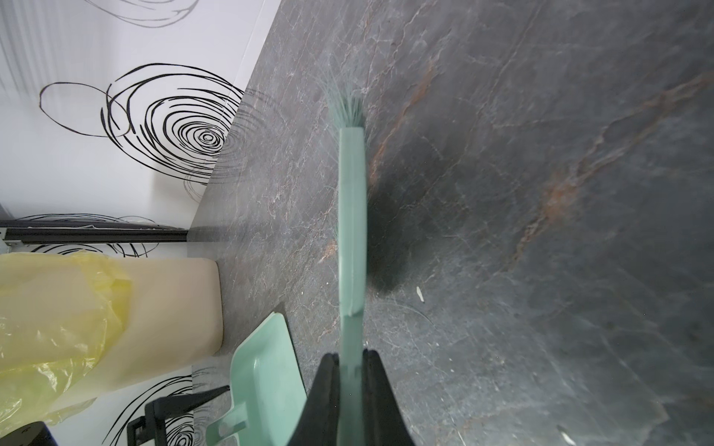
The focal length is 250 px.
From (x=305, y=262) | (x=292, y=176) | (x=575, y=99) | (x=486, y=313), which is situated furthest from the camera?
(x=292, y=176)

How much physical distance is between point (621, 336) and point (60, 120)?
74.4 centimetres

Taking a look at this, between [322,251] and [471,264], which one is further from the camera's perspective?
[322,251]

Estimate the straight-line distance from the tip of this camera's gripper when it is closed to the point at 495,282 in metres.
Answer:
0.083

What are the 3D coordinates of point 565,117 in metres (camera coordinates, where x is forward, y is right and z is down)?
(0.107, 0.093, -0.042)

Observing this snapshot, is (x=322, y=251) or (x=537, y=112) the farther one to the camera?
(x=322, y=251)

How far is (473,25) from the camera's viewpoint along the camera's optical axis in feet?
0.453

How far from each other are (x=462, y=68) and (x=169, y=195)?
31.23 inches

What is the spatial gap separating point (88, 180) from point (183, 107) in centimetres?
32.6

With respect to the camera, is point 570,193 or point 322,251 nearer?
point 570,193

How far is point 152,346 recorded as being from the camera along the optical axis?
0.390 meters

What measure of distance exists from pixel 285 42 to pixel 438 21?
0.763 feet

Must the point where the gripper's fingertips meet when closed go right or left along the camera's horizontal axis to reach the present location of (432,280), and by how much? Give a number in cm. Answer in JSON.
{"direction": "right", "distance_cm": 5.1}

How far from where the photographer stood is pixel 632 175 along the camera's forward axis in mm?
92

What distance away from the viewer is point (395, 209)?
174mm

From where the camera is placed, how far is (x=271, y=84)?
0.345 m

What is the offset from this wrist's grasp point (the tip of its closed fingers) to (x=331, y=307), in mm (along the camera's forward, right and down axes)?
(129, -14, 21)

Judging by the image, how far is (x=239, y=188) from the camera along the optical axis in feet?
1.399

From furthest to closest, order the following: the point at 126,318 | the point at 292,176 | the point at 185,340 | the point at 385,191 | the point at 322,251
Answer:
1. the point at 185,340
2. the point at 126,318
3. the point at 292,176
4. the point at 322,251
5. the point at 385,191

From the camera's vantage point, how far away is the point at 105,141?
50.7cm

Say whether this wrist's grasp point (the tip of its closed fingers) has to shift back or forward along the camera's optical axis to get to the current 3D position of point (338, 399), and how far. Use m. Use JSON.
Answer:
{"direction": "back", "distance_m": 0.019}

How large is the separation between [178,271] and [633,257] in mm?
555

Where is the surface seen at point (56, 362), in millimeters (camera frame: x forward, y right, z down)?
(318, -373, 168)

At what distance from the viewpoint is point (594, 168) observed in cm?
9.9

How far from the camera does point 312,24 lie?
0.268 metres

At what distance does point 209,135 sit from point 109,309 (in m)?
0.356

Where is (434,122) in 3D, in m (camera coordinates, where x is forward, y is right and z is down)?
(0.154, 0.053, -0.058)
